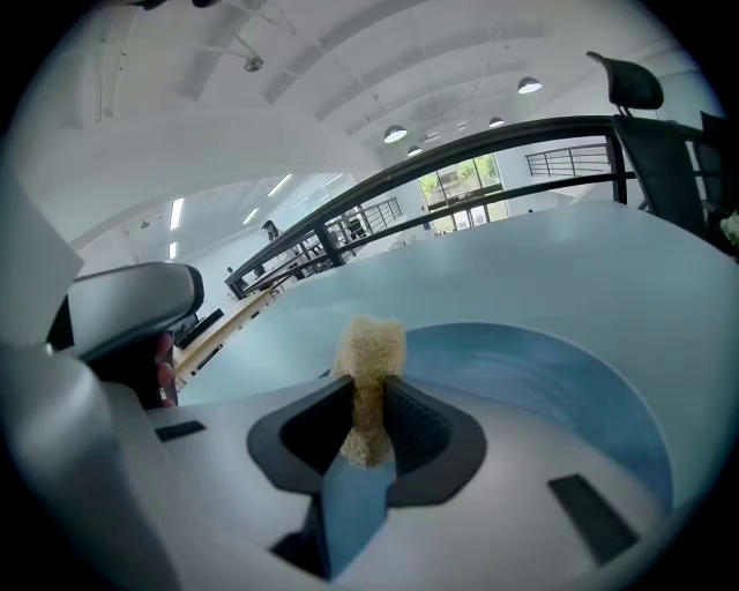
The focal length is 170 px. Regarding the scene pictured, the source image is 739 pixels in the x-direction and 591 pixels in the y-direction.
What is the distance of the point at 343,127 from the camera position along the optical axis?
3.90m

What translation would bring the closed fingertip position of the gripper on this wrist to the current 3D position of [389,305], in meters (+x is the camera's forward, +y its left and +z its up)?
(0.176, -0.044, 0.020)

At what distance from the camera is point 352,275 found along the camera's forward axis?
0.52 meters

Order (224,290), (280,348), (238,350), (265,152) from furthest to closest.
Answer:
(224,290) → (265,152) → (238,350) → (280,348)

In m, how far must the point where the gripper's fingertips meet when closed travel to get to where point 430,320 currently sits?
0.14

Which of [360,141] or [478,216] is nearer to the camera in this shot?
[360,141]

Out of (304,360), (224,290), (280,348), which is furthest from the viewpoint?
(224,290)

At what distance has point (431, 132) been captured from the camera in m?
4.53

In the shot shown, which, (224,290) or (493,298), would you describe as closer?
(493,298)

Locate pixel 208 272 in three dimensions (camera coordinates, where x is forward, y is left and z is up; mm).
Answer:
(4124, 4833, 379)

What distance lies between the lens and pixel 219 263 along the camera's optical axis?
14.713 ft

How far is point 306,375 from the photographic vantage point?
211mm

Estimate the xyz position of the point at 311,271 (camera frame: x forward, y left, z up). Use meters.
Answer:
(2.898, 0.975, 0.238)

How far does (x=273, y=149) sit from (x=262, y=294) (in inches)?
113.49

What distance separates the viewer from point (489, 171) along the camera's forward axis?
209.80 inches

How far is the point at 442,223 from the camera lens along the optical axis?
713.0cm

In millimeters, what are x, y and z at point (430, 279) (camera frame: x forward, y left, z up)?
(296, -112, 10)

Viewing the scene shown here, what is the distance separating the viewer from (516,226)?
12.69 inches

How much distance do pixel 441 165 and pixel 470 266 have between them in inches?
19.20

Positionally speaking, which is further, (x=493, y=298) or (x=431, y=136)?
(x=431, y=136)

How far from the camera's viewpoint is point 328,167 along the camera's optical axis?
11.931 ft

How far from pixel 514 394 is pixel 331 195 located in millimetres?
6060

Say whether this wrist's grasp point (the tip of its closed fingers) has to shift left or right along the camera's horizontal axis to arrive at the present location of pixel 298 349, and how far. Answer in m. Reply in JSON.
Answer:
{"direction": "left", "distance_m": 0.114}

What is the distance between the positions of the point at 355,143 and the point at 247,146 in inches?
163.83

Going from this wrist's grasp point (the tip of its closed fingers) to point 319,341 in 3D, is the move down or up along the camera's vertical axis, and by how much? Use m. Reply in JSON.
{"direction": "down", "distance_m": 0.041}

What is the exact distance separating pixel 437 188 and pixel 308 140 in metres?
5.45

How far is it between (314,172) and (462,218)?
656.1 centimetres
